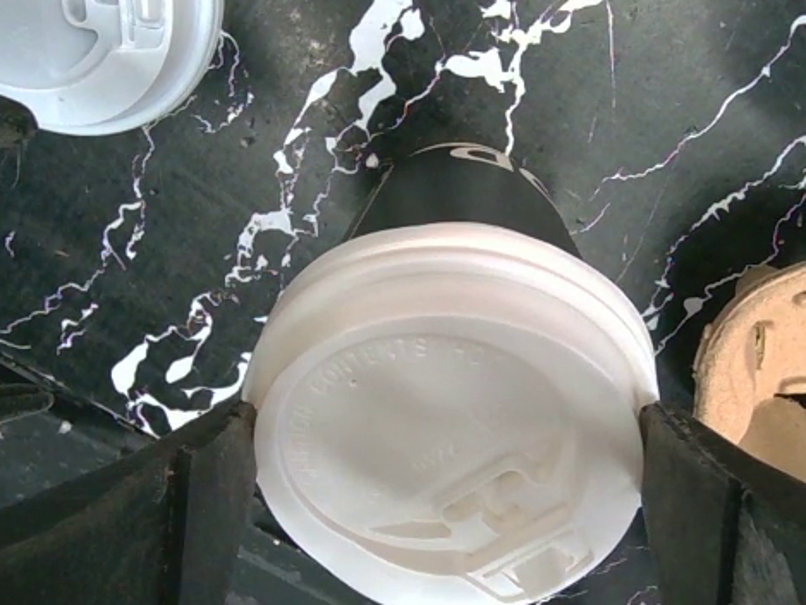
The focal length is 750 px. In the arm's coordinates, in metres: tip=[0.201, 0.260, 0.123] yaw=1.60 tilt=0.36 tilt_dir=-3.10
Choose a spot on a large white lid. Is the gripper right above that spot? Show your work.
Large white lid: pixel (449, 384)
Going straight down, the gripper lands at: (444, 415)
Error right in the picture ≈ 0.001 m
Error up in the picture ≈ 0.013 m
Picture right, in the arm's axes = (cos(yaw), sin(yaw)) = (cos(1.60), sin(1.60)) = (-0.029, 1.000)
Picture up, in the arm's axes = (-sin(yaw), cos(yaw)) = (-1.000, -0.029)
Move = error right * picture right + error up * picture up = 0.001 * (-0.029, 1.000) + 0.013 * (-1.000, -0.029) = (-0.013, 0.001) m
Target = tip + move = (0.201, 0.260) + (-0.013, 0.001) = (0.188, 0.261) m
Distance to move = sqrt((-0.013)^2 + 0.001^2) = 0.013 m
Lined up (within 0.02 m)? 0.013 < 0.02, so yes
